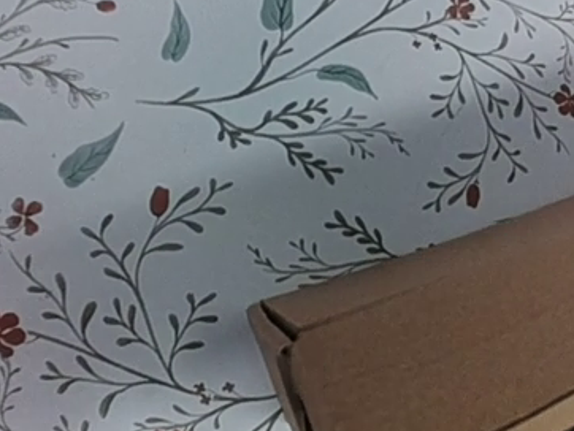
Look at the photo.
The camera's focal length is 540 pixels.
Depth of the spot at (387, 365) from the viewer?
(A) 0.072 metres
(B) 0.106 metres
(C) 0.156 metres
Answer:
(B) 0.106 metres
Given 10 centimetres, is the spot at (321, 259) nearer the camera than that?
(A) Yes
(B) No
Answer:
(B) No
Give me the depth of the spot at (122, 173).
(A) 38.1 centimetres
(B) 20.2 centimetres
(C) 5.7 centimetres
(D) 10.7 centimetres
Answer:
(B) 20.2 centimetres
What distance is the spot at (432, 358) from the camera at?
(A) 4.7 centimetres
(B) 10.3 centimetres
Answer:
(B) 10.3 centimetres
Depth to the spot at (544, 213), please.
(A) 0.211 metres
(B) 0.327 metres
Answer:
(A) 0.211 metres
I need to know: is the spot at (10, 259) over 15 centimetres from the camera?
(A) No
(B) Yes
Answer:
(B) Yes
